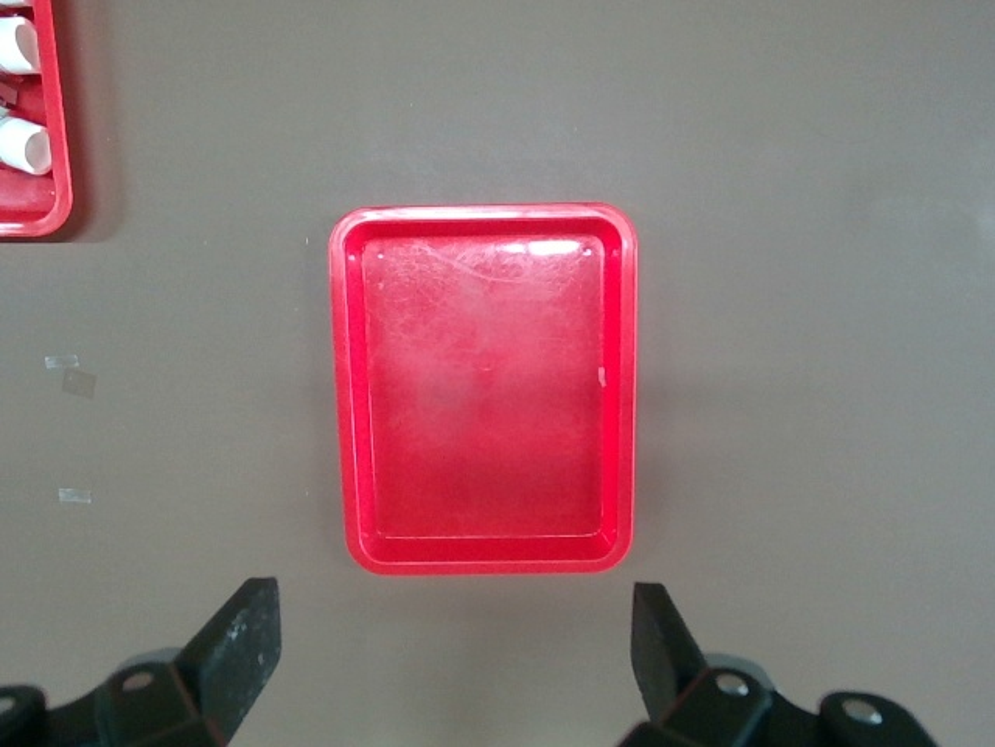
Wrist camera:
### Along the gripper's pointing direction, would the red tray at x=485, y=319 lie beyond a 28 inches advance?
No.

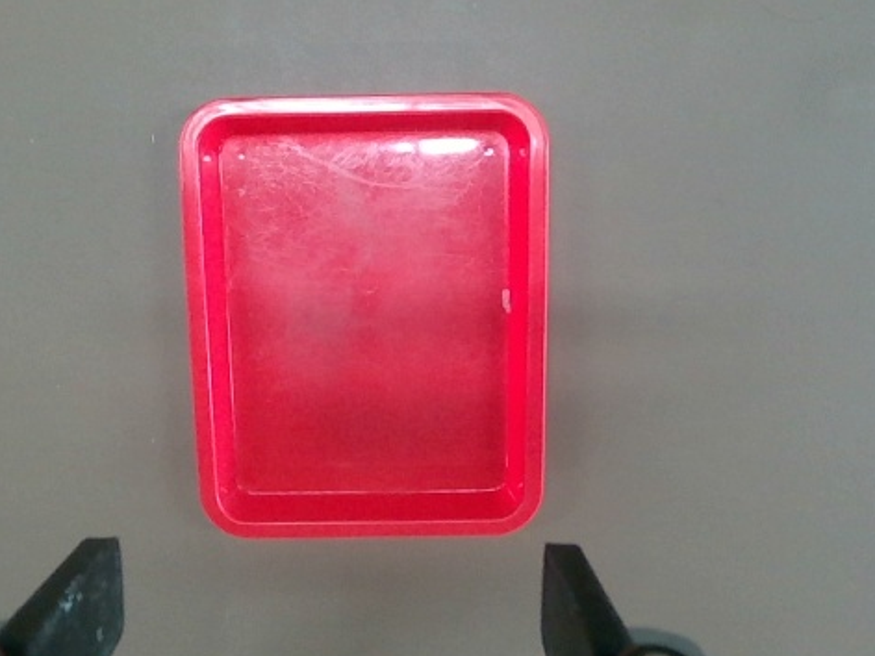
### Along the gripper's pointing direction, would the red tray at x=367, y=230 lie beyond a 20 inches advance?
No.

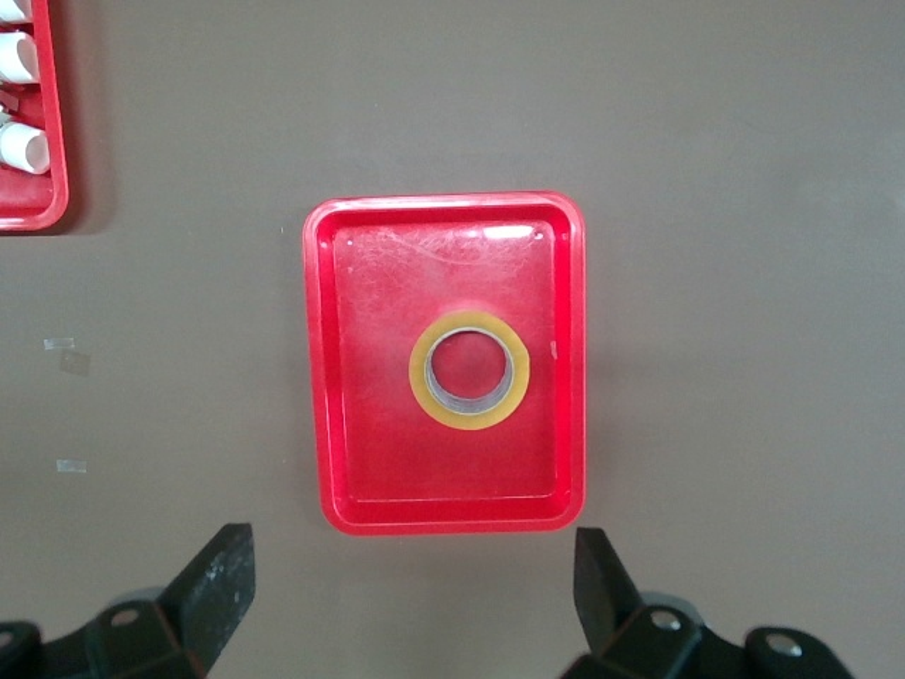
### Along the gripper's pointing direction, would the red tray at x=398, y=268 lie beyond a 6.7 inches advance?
Yes.

